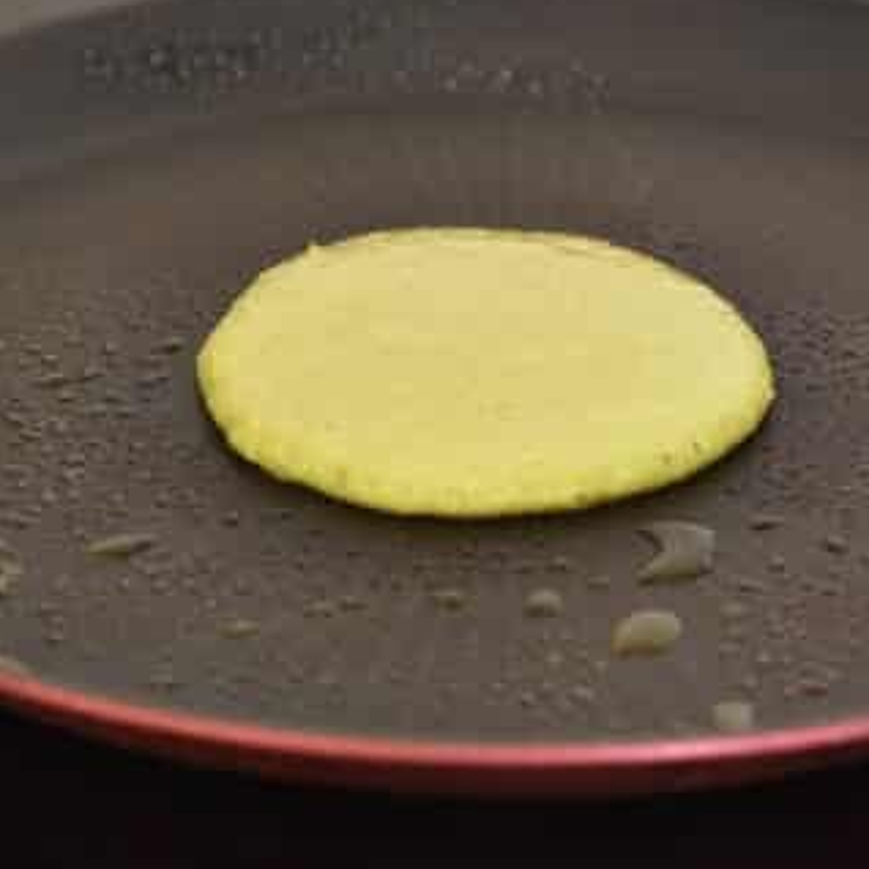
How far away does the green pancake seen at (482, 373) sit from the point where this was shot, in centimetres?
The green pancake seen at (482, 373) sits about 77.0 centimetres away.
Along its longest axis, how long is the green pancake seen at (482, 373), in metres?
Around 0.105 metres long.
